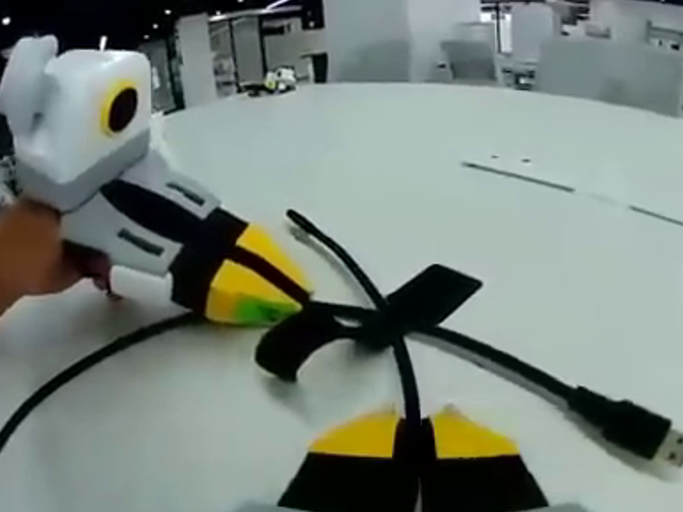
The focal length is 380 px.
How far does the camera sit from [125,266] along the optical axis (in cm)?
16.3

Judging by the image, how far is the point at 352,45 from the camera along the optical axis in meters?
2.802

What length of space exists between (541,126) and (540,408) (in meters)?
0.496

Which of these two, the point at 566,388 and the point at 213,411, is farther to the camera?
the point at 213,411

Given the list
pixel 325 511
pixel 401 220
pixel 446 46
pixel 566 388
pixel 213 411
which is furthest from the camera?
pixel 446 46

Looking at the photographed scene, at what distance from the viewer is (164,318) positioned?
212 millimetres

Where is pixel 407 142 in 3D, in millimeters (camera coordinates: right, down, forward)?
(83, -148, 465)

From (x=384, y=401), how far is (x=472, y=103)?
717 millimetres

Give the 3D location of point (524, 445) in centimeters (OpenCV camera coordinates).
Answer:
(6.2, 7.0, 11.0)

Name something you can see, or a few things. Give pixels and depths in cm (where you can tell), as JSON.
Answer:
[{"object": "strap", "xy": [433, 293], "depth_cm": 19.4}, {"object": "cable", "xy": [513, 369]}]

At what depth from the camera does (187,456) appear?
0.424ft

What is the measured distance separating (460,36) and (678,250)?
2568 mm

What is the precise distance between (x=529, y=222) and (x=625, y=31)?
7.498 m

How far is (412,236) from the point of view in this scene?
0.824 feet

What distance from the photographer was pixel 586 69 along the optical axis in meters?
0.736

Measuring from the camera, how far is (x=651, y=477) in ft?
0.258

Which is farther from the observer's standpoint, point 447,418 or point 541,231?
point 541,231

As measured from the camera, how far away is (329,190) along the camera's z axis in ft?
1.148
